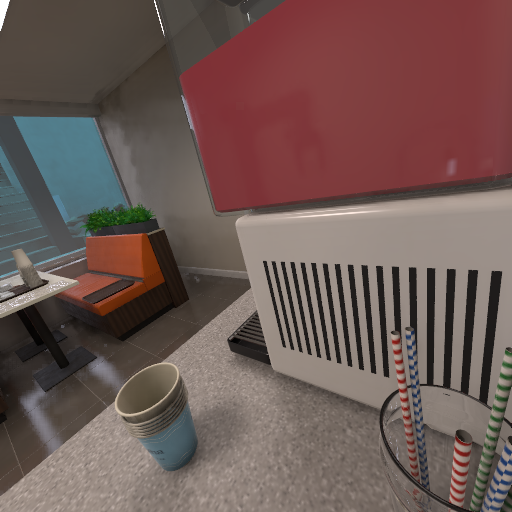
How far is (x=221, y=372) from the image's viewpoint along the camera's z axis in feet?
1.533

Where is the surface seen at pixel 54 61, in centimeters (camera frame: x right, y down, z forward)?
(-188.8, -182.2, 230.2)

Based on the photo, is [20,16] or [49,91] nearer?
[20,16]

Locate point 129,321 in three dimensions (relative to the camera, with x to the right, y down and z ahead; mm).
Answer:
(-1236, 640, 2400)

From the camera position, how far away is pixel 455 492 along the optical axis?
0.428ft

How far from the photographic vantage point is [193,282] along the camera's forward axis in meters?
3.412

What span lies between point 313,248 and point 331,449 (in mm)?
252

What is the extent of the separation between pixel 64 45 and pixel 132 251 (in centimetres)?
186.0

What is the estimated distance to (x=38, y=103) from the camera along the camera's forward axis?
9.755 ft

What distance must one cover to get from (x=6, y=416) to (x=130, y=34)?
3.236 metres

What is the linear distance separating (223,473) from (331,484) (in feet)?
0.428

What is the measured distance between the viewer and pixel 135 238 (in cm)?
252.9

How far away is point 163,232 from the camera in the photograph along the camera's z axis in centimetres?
264.4

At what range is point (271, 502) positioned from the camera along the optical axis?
10.63 inches

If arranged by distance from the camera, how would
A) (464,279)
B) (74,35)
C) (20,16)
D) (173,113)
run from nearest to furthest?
1. (464,279)
2. (20,16)
3. (74,35)
4. (173,113)

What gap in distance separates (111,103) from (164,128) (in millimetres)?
1076

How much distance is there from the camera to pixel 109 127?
3535 mm

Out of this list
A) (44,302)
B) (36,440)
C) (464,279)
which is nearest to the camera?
(464,279)

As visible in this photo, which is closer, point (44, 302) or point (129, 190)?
point (44, 302)

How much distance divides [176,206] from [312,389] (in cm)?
332.6

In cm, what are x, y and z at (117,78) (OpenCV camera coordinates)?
(-163.3, -209.3, 289.7)

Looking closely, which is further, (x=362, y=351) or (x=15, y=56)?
(x=15, y=56)

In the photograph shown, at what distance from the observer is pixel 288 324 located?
0.351m
